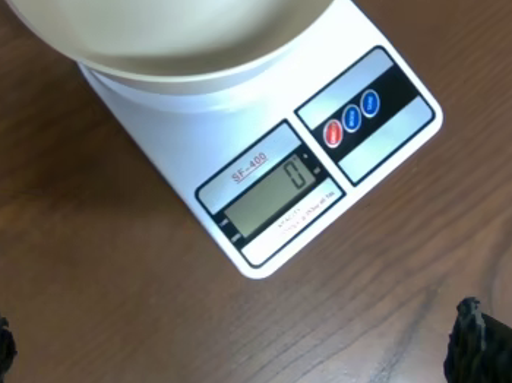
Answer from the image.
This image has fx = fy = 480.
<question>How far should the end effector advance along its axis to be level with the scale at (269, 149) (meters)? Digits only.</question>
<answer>0.173</answer>
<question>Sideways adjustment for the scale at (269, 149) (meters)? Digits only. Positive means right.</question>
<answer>+0.021</answer>
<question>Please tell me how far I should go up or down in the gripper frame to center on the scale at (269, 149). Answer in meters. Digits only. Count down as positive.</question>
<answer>+0.035</answer>
